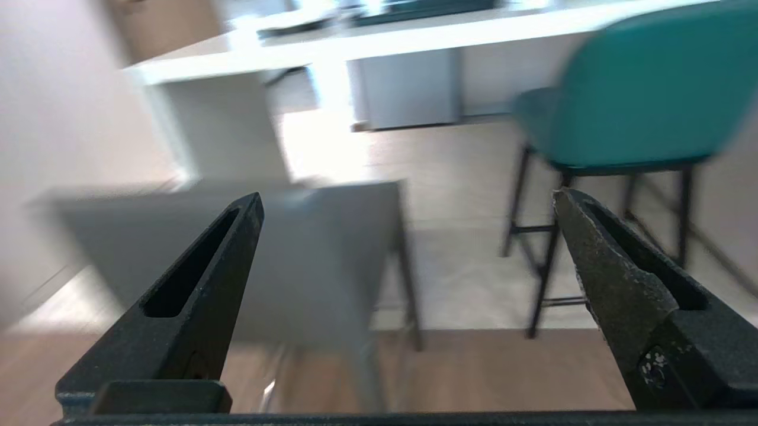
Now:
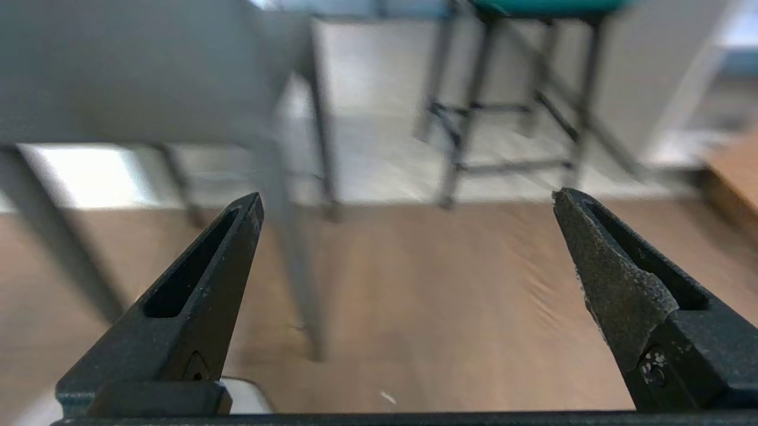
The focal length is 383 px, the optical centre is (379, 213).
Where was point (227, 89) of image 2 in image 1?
[325, 321]
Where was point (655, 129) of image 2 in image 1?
out of view
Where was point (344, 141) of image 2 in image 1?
[428, 257]
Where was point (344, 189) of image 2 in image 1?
[427, 312]
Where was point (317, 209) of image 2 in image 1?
[401, 334]
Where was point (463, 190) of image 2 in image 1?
[552, 317]
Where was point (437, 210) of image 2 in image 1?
[521, 337]
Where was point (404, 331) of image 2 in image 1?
out of view
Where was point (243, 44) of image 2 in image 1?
[338, 295]
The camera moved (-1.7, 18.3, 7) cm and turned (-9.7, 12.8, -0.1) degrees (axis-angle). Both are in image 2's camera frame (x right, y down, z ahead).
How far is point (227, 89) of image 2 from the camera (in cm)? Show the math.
Same point in image 1: (325, 321)
Lens distortion: small
Corrected for the turn = (325, 321) rotated by (9.7, -12.8, 0.1) degrees = (236, 257)
Shift in y = 257 - 89 = 168 px
Pixels from centre = 257 - 213 = 44 px
Depth = (focal length * move down - pixels from centre * move ahead) / shift = (383 * 18.3 - 44 * 7) / 168 = (7008.9 - 308) / 168 = 6700.9 / 168 = 39.9 cm
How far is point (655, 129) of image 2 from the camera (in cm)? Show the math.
Same point in image 1: out of view, so can't triangulate
Depth by eye ~ 107.3 cm
